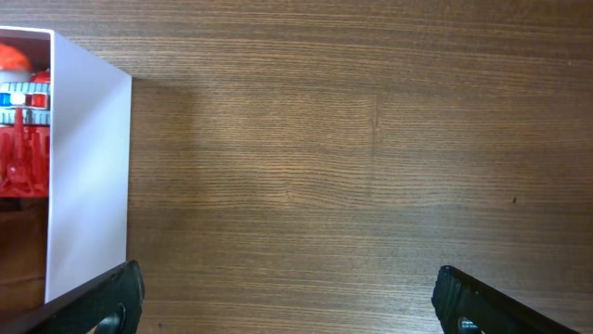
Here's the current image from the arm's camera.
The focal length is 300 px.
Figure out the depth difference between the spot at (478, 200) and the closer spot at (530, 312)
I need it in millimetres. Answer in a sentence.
Along the optical axis, the spot at (478, 200) is offset behind the spot at (530, 312) by 211 millimeters.
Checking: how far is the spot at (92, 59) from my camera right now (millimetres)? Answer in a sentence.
Measured from the camera, the spot at (92, 59) is 205 millimeters away.
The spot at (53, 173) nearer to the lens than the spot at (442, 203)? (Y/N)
Y
